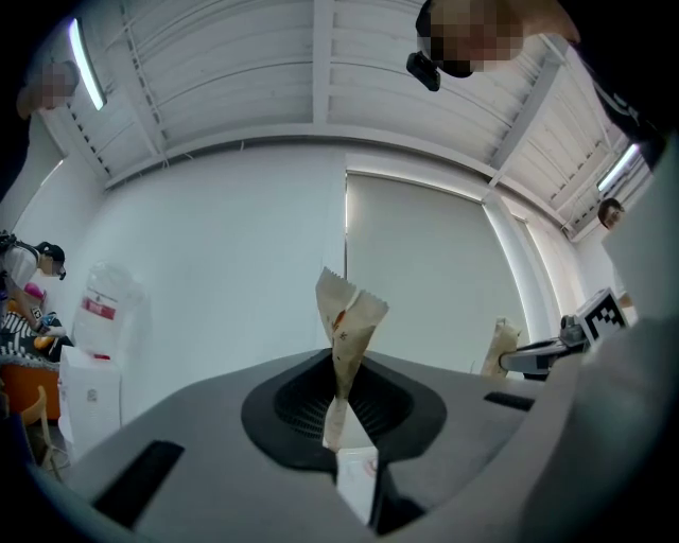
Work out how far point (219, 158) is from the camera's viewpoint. 112.0 cm
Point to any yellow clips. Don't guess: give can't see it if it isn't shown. can't see it
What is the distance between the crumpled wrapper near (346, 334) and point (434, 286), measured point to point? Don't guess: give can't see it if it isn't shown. 98.9 cm
